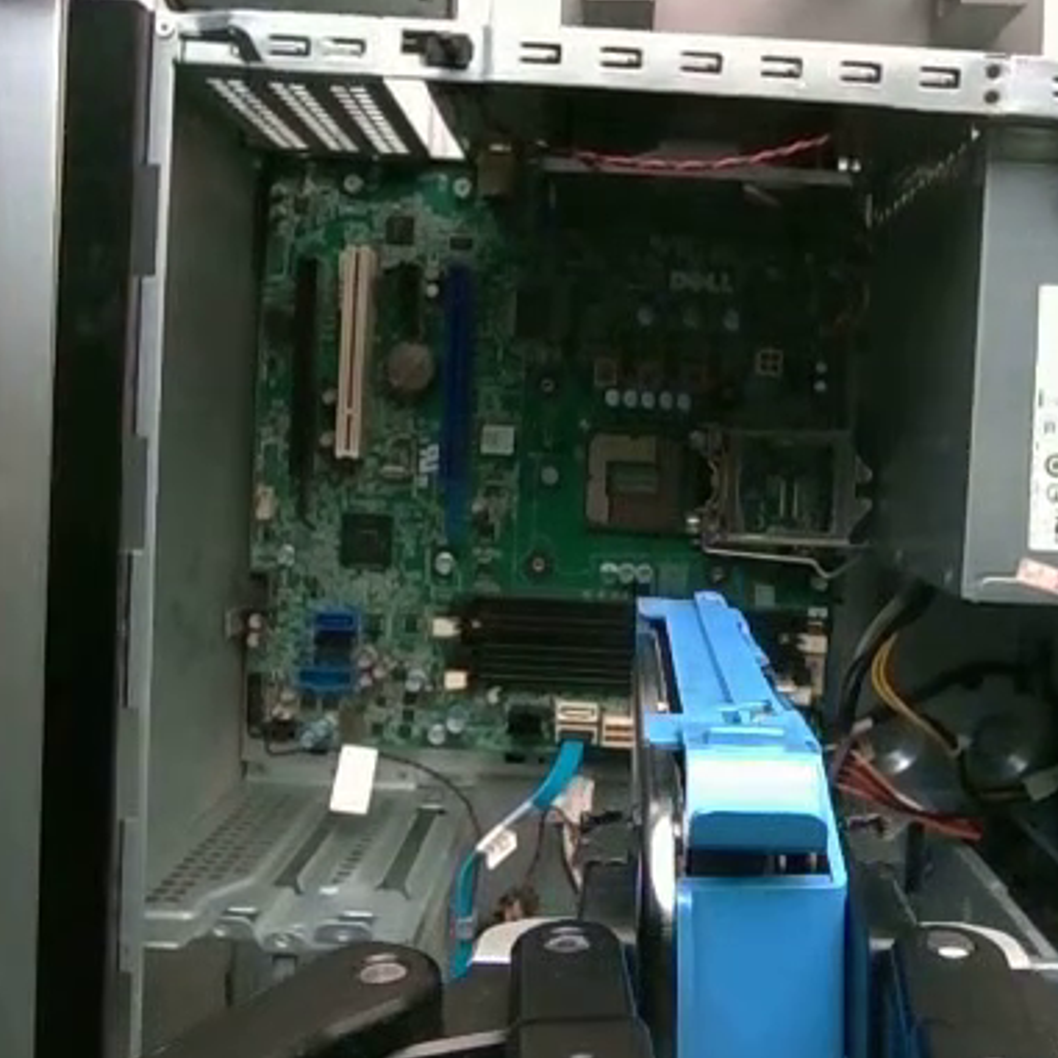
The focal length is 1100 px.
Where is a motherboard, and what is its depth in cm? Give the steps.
Pixel: (548, 406)
Edges: (256, 450), (858, 477)
Apparent span = sqrt((858 - 256)^2 + (477 - 450)^2) = 603 px
True span ≈ 24.7 cm
Depth = focal length * true span / apparent span = 1100 * 24.7 / 603 = 45.1 cm
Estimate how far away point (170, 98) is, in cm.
30.0
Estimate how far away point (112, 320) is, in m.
0.297
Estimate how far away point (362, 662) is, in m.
0.453
